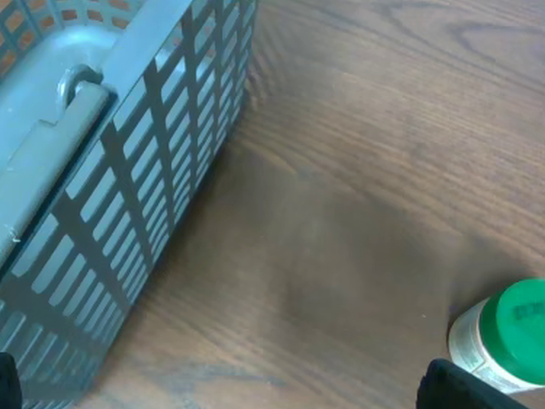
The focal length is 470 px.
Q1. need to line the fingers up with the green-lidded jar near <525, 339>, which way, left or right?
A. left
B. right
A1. B. right

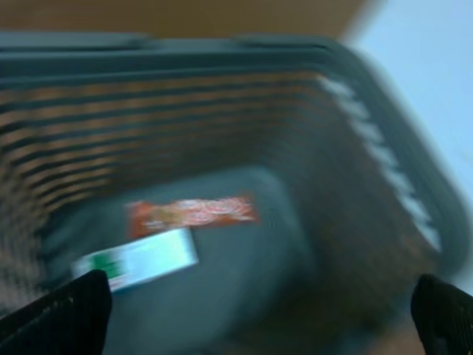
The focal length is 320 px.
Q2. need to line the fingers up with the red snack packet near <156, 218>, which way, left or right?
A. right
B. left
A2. B. left

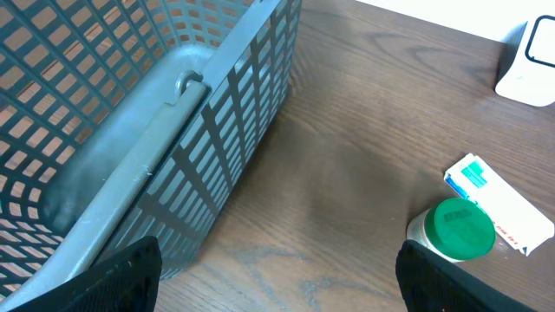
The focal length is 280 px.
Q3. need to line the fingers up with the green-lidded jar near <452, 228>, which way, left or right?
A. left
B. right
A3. B. right

